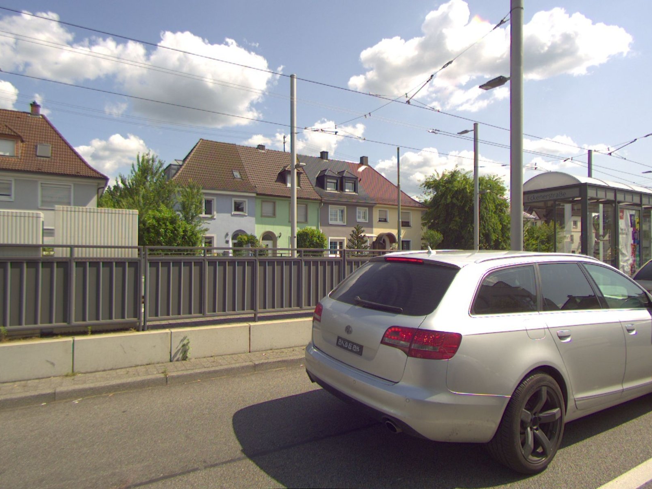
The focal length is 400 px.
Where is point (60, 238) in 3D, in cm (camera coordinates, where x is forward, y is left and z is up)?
(430, 290, 6)

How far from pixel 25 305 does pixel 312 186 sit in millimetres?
33313

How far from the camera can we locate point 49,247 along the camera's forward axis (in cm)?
425

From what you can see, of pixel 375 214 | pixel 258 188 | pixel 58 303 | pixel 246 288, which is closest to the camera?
pixel 58 303

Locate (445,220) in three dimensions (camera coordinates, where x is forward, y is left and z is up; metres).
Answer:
(42.34, -12.50, 2.39)

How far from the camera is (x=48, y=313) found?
13.6ft

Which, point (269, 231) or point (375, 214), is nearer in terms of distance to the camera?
point (269, 231)

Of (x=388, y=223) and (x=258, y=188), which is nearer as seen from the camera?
(x=258, y=188)

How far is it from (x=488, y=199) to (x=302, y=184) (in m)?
18.4

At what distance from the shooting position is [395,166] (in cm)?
3646

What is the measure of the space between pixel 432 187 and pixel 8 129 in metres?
36.4

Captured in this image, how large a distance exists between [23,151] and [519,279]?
3171cm

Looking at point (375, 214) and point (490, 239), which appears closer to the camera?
point (375, 214)

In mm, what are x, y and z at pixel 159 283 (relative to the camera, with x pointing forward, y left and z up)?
(4752, 2003, -447)

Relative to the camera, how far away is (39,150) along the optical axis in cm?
2620

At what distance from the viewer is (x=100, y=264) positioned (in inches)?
175

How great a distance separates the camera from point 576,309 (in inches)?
136

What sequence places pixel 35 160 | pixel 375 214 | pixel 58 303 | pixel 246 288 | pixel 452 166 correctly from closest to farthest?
1. pixel 58 303
2. pixel 246 288
3. pixel 35 160
4. pixel 375 214
5. pixel 452 166

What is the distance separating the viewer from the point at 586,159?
2986cm

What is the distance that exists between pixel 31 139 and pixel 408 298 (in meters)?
32.0

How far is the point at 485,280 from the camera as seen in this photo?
14.2 feet

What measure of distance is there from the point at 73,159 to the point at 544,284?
101ft

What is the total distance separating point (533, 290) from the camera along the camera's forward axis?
3786mm
